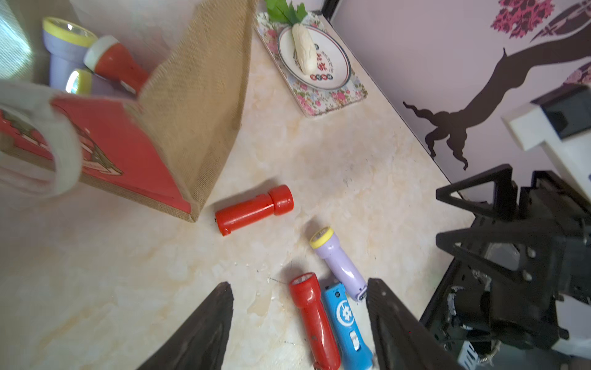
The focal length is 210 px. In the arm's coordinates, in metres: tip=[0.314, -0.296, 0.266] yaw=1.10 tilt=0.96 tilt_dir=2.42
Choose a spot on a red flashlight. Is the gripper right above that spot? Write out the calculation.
Red flashlight: pixel (304, 287)
Going straight down, the gripper lands at: (242, 287)
Error right in the image ≈ 0.086 m
Error up in the image ≈ 0.001 m
Image right, in the arm's axes = (cos(yaw), sin(yaw)) = (cos(1.10), sin(1.10)) = (0.454, 0.891)
Image up, in the arm's axes = (-sin(yaw), cos(yaw)) = (-0.891, 0.454)
Move = error right × image right + error up × image up = 0.086 × (0.454, 0.891) + 0.001 × (-0.891, 0.454) = (0.038, 0.077) m
Target = tip + move = (0.314, -0.296) + (0.038, 0.077) = (0.352, -0.219) m
Length of the move = √(0.038² + 0.077²) = 0.086 m
Lined up (within 0.02 m)? 0.086 ≥ 0.02, so no
